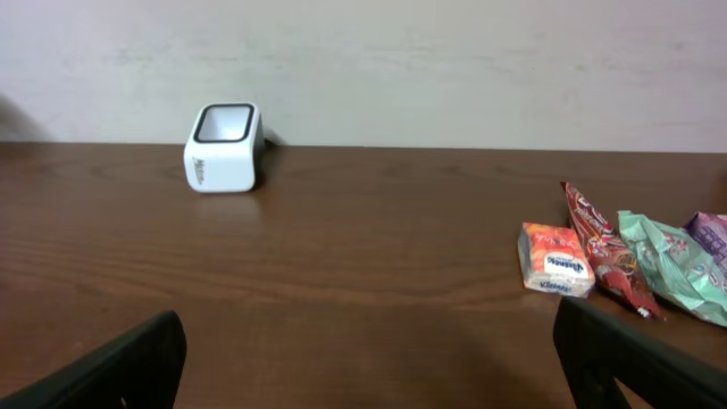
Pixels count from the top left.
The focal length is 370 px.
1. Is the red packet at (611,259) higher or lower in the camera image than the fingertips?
Higher
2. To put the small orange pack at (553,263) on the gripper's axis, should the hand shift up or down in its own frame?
Down
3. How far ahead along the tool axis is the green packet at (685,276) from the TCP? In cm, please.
16.9 cm
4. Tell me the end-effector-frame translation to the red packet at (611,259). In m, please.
Right: 0.231 m; down: 0.117 m; forward: 0.216 m
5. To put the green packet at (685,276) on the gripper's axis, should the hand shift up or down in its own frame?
Down
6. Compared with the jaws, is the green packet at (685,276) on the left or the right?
Right
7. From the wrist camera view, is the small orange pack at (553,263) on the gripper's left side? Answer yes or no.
No
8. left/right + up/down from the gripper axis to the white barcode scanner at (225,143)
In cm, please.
Left: 17.4 cm; down: 5.5 cm
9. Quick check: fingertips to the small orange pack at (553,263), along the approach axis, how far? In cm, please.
20.2 cm
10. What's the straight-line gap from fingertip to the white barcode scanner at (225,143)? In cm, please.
42.4 cm
